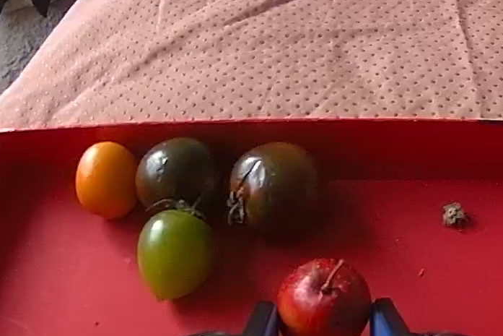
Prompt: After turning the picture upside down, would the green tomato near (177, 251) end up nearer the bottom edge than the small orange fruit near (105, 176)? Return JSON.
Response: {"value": "no"}

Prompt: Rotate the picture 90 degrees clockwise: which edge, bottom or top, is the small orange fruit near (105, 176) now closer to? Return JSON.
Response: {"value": "top"}

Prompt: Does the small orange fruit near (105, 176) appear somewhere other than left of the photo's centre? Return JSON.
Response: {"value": "no"}

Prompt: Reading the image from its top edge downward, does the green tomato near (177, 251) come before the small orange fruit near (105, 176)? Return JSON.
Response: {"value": "no"}

